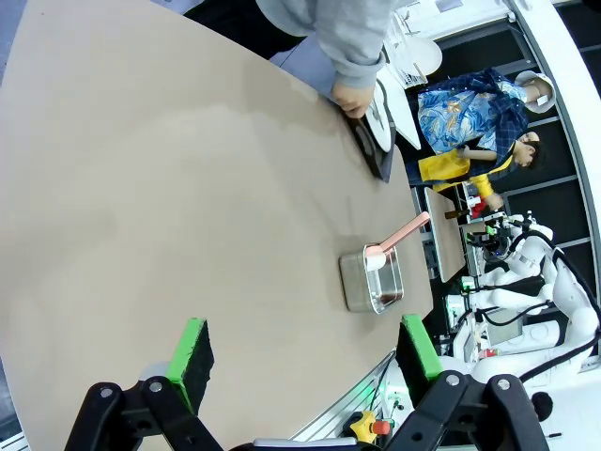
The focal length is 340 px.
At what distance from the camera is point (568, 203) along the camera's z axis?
3659mm

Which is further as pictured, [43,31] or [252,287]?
[252,287]

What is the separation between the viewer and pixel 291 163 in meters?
0.548

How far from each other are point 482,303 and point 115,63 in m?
2.138

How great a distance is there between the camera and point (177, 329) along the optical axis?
0.310 metres

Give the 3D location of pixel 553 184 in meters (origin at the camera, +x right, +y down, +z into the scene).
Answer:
(3.530, -0.639, 3.777)

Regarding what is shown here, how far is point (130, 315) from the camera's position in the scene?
10.71 inches

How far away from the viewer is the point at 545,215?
3860 mm

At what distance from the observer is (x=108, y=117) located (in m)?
0.288

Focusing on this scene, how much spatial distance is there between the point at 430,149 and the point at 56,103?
203.4 cm

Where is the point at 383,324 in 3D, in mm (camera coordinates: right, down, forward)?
(186, 207, 718)

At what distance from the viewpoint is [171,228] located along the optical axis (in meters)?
0.332

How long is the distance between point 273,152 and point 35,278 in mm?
384

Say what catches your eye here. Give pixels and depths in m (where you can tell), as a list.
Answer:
- table (170, 207): 0.336 m
- pan (371, 279)
- tray (373, 148): 0.846 m

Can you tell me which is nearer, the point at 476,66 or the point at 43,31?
the point at 43,31

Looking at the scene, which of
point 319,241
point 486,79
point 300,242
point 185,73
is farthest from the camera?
point 486,79

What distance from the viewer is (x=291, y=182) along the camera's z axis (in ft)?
1.760

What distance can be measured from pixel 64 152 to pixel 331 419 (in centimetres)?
76.6
